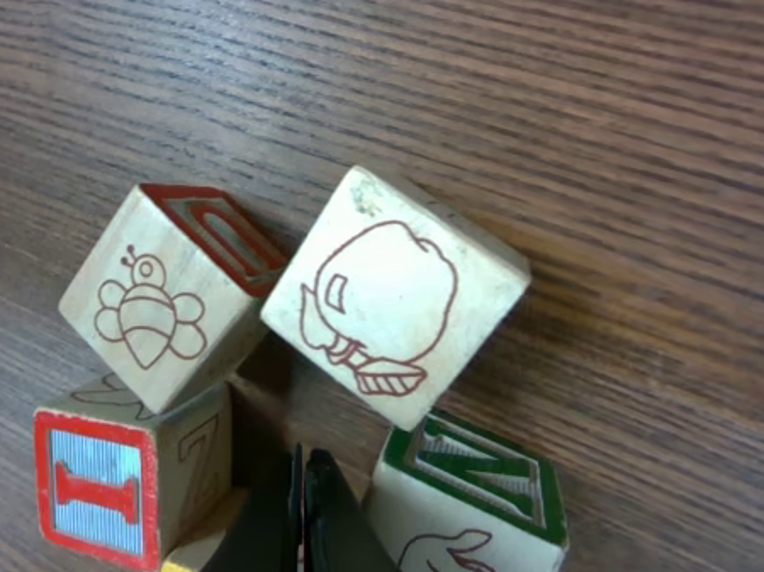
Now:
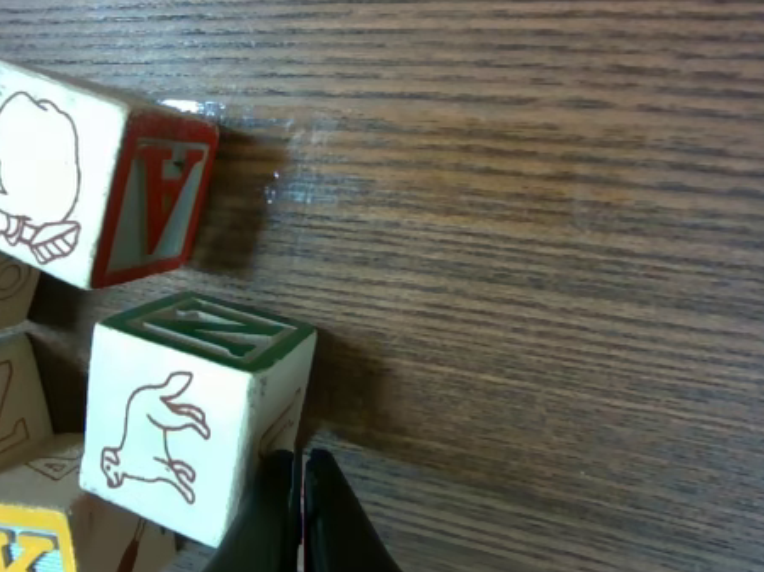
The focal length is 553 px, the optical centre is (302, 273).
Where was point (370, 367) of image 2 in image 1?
[608, 530]
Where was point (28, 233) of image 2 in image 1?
[357, 359]
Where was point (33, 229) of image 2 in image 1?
[365, 358]
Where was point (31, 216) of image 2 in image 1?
[367, 344]
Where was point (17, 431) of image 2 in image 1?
[212, 486]
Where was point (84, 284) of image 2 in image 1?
[408, 428]
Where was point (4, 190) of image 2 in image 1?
[341, 309]
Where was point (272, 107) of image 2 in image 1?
[590, 257]
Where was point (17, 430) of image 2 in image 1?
[212, 484]
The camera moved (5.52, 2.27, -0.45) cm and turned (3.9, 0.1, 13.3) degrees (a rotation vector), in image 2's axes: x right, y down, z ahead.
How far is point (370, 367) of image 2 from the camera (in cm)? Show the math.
In image 1: (608, 530)
Lens distortion: small
Corrected for the turn = (608, 530) rotated by (-3.9, -0.1, -13.3) degrees = (673, 496)
Disparity in x = 673 - 370 = 303 px
Pixels from centre = 673 - 302 = 371 px
Depth = (focal length * move right - pixels from centre * move ahead) / disparity = (553 * 5.52 - 371 * (-0.45)) / 303 = (3052.56 - (-166.95)) / 303 = 3219.51 / 303 = 10.6 cm
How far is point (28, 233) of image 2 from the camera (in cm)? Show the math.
In image 1: (357, 359)
Lens distortion: small
Corrected for the turn = (357, 359) rotated by (-3.9, -0.1, -13.3) degrees = (380, 383)
Disparity in x = 380 - 28 = 352 px
Pixels from centre = 380 - 302 = 78 px
Depth = (focal length * move right - pixels from centre * move ahead) / disparity = (553 * 5.52 - 78 * (-0.45)) / 352 = (3052.56 - (-35.1)) / 352 = 3087.66 / 352 = 8.8 cm
